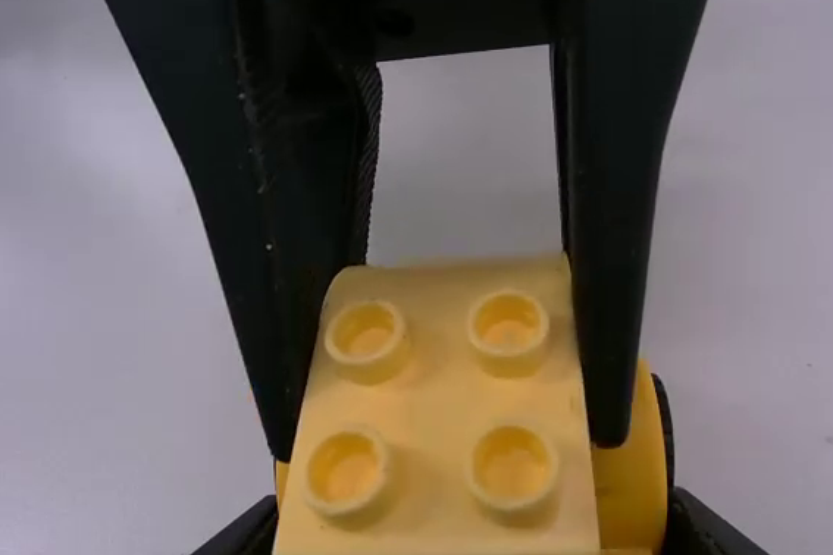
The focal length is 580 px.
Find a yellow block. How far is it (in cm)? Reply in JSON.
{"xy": [442, 454], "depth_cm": 6.4}
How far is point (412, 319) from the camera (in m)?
0.07
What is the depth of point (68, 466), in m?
0.12
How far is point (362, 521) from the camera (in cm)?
6.0
